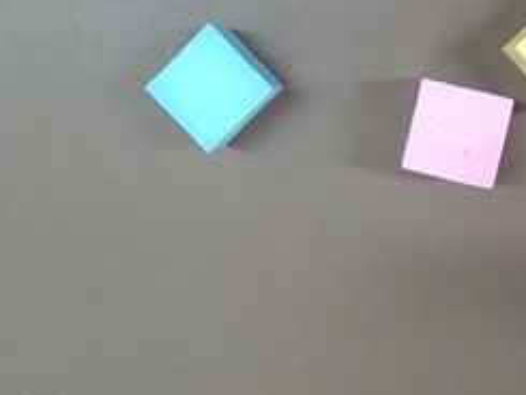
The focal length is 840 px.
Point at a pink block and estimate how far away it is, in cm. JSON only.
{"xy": [458, 132], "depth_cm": 53.5}
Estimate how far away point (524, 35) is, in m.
0.533
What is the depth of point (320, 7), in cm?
59.1
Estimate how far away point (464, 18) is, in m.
0.589
